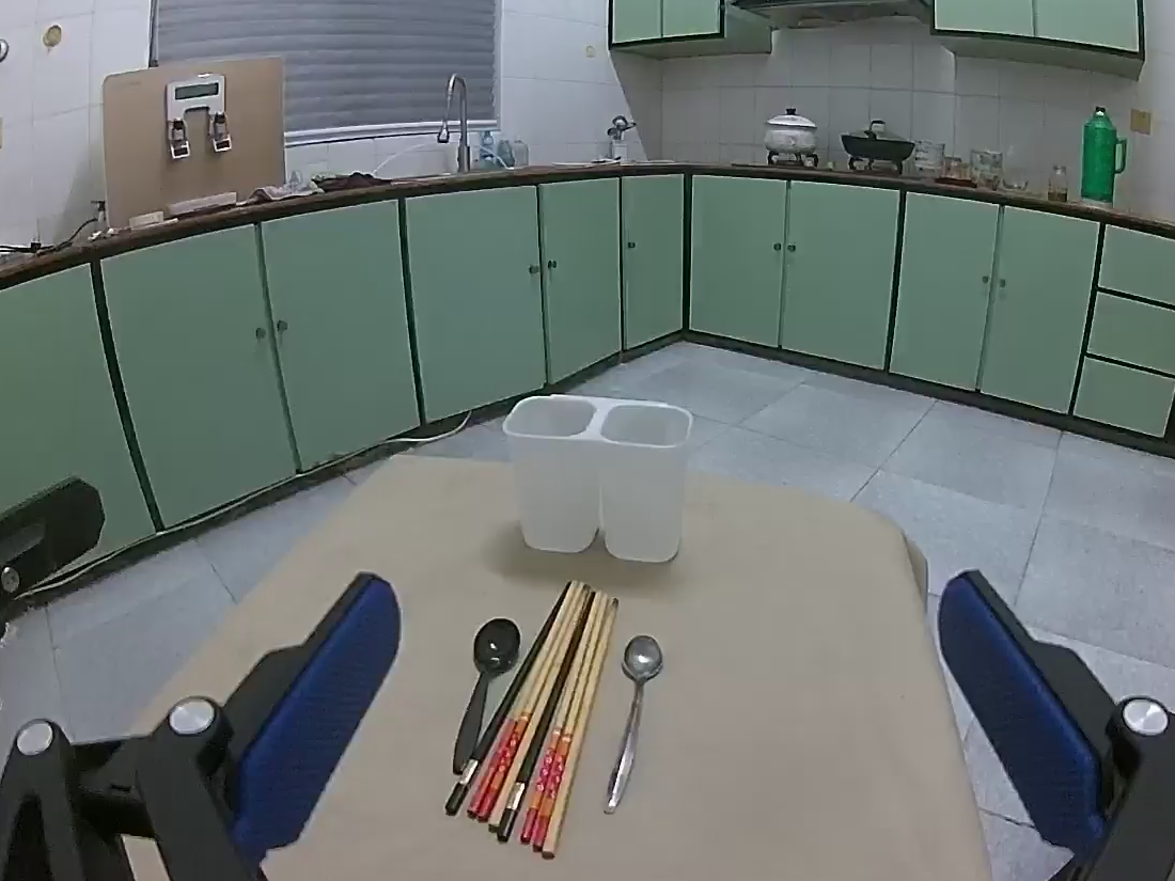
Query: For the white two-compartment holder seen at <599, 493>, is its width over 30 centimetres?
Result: no
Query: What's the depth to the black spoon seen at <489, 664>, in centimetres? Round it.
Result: Around 43 centimetres.
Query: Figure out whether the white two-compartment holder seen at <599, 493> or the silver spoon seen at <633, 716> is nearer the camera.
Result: Closer: the silver spoon
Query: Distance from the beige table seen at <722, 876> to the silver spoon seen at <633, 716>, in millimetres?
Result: 131 millimetres or so.
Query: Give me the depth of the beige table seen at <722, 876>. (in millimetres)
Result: Roughly 284 millimetres.
